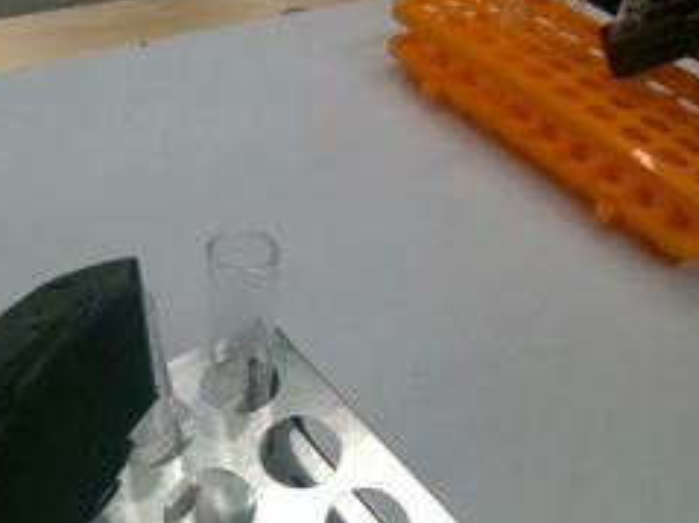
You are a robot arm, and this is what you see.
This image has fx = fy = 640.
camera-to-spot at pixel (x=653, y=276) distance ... 31.8 centimetres.
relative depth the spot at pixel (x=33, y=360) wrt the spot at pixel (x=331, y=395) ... -9.1 centimetres.
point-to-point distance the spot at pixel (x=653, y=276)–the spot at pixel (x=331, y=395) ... 22.8 centimetres.
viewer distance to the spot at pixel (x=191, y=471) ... 13.9 centimetres.
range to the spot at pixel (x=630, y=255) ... 32.8 centimetres.
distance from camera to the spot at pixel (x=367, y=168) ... 35.1 centimetres.
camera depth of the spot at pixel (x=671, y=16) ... 33.7 centimetres.
